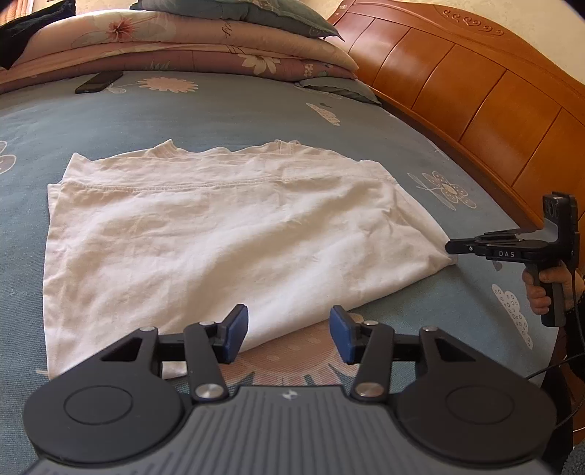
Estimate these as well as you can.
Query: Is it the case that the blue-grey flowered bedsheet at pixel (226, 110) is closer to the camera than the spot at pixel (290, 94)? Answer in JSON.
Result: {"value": true}
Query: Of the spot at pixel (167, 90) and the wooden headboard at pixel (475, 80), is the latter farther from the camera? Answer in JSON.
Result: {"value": true}
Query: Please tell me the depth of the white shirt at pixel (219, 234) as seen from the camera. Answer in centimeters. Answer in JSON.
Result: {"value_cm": 23.9}
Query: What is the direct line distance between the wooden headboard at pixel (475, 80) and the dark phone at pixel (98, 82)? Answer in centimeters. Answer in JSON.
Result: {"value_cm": 120.8}
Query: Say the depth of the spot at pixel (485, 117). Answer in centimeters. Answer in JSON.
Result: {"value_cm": 70.3}
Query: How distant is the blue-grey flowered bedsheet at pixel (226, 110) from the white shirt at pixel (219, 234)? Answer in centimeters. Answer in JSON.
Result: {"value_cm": 35.3}
